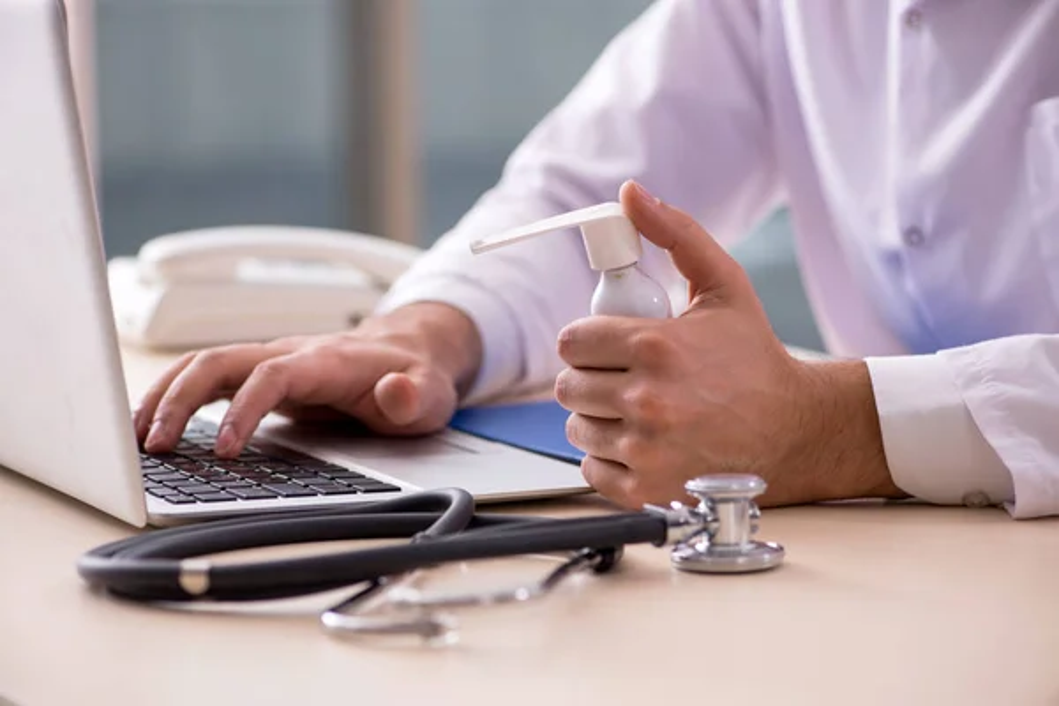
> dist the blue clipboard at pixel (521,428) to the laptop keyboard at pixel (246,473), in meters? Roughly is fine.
0.2
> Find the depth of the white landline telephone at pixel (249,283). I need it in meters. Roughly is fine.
1.9
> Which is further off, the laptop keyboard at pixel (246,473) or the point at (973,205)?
point at (973,205)
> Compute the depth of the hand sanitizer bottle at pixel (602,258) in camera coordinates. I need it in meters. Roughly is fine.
1.2
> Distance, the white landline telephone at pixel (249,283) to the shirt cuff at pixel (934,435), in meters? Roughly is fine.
0.8
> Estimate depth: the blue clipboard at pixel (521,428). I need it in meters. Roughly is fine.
1.4
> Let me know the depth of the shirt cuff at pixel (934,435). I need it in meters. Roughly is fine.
1.3
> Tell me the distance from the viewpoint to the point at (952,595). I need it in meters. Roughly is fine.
1.1
